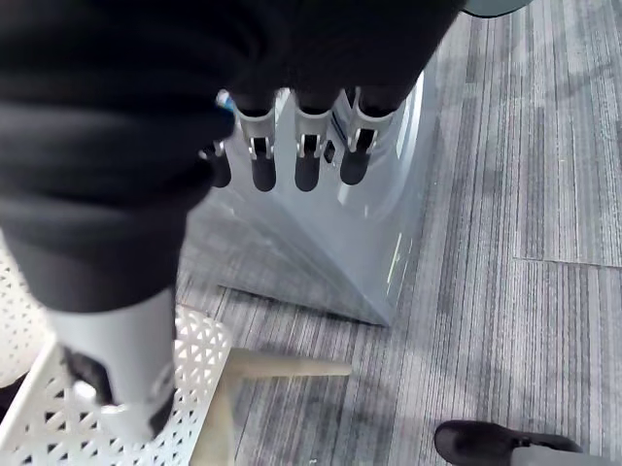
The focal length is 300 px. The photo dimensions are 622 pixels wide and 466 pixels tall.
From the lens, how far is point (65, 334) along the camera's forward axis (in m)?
0.063

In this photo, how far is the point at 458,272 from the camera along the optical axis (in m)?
0.552

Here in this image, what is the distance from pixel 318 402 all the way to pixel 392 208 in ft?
1.226

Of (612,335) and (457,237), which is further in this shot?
(457,237)

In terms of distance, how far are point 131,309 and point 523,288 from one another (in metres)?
0.597

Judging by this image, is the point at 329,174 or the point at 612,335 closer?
the point at 329,174

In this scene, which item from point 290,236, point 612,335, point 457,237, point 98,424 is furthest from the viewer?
point 457,237

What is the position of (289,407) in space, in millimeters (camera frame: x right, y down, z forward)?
(-28, 298, 578)

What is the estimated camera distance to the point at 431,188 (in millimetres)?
635

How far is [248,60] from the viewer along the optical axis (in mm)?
61

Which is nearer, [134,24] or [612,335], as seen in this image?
[134,24]

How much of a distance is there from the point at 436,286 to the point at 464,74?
0.521 metres

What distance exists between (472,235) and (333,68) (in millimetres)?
583

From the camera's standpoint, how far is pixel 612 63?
1.913ft

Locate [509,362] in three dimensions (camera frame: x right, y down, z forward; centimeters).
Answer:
(32.1, 17.5, 47.6)

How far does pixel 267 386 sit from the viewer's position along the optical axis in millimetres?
607

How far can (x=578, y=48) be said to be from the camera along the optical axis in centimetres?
62.3

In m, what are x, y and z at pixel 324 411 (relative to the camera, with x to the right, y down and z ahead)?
(0.036, 0.291, 0.552)

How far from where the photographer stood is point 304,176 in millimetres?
172

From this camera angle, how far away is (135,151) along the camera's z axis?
47 millimetres

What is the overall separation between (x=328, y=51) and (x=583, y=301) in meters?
0.599

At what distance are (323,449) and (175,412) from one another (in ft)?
1.467

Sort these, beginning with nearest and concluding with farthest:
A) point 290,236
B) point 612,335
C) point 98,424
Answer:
point 98,424 < point 290,236 < point 612,335
